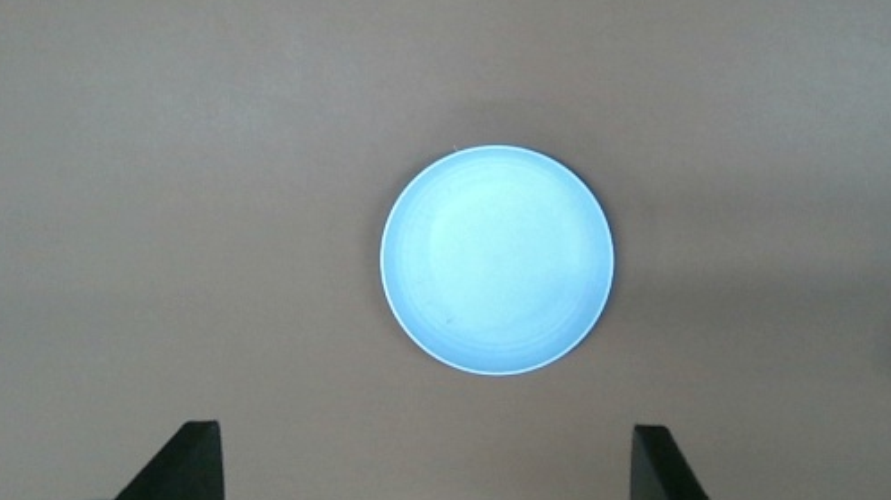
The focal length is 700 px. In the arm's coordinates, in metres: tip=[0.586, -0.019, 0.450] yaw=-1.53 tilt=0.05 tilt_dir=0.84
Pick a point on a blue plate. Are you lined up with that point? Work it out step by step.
Blue plate: at (497, 262)
Going straight down, the gripper lands at: (478, 247)
Gap right in the picture: about 0.016 m
Gap up in the picture: about -0.014 m
Picture right, in the arm's axes = (cos(yaw), sin(yaw)) = (cos(-1.53), sin(-1.53)) = (0.041, -0.999)
Picture up, in the arm's axes = (-sin(yaw), cos(yaw)) = (0.999, 0.041)
Move = gap right * picture right + gap up * picture up = 0.016 * (0.041, -0.999) + (-0.014) * (0.999, 0.041) = (-0.013, -0.017) m
Target = tip + move = (0.586, -0.019) + (-0.013, -0.017) = (0.573, -0.036) m
Distance to move = sqrt((-0.013)^2 + (-0.017)^2) = 0.021 m
Lined up (within 0.02 m)? 0.021 >= 0.02, so no
